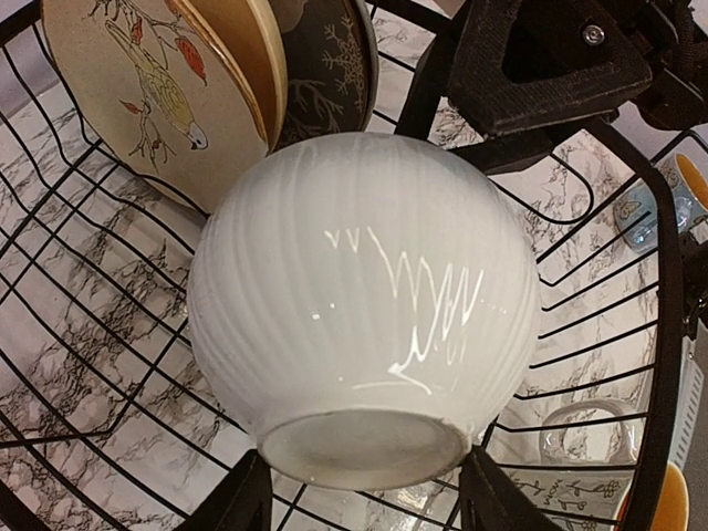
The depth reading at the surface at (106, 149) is 11 inches.
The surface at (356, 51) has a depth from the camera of 6 inches.
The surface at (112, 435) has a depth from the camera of 8 inches.
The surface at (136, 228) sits 10 inches from the camera.
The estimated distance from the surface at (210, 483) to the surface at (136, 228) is 8 inches.
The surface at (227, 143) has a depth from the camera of 7 inches.
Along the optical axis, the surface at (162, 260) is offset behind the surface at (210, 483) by 2 inches.
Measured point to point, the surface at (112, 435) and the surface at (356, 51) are 11 inches apart.
